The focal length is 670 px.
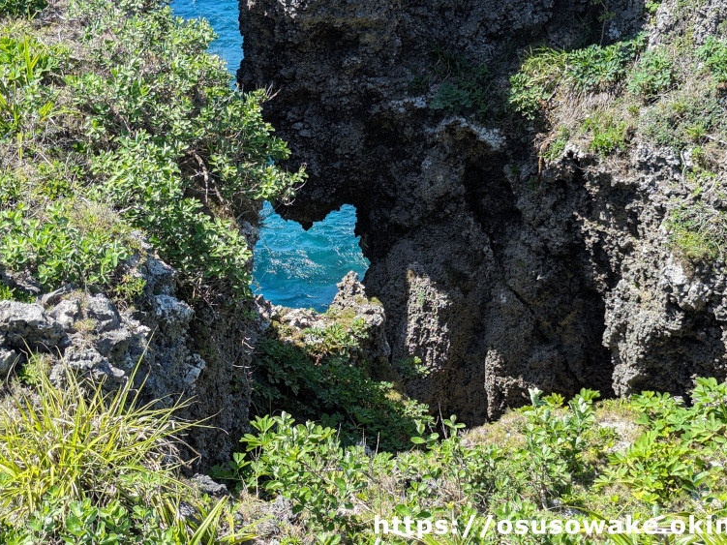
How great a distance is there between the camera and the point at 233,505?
13.1ft

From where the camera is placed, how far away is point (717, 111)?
737cm

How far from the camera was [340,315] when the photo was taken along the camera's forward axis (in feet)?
28.2

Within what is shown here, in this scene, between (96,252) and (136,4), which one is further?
(136,4)

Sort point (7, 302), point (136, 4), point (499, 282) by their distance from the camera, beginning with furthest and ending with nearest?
point (499, 282), point (136, 4), point (7, 302)

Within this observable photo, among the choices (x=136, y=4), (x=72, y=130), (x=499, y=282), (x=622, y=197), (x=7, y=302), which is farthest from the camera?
(x=499, y=282)

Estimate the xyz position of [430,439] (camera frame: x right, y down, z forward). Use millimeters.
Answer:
(446, 1120, 4545)

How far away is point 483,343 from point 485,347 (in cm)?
7

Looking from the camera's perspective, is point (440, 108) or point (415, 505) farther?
point (440, 108)

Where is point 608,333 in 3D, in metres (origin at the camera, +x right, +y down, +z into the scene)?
(3.11, 0.78, 8.75)

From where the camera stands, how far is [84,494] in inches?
130

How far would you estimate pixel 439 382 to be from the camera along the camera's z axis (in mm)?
10570

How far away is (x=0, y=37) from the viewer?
6377 mm

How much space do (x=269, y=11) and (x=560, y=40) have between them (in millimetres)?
3964

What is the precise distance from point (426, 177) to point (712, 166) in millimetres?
3816

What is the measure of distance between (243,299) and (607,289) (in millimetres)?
5697

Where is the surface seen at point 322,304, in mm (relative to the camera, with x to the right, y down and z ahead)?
(-1047, 818, 17140)

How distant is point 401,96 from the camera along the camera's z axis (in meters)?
9.62

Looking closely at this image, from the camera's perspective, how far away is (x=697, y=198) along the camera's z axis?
23.9 feet

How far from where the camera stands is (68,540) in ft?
9.67

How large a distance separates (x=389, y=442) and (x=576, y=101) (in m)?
5.03

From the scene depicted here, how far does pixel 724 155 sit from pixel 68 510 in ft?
22.6

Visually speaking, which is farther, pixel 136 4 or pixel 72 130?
pixel 136 4
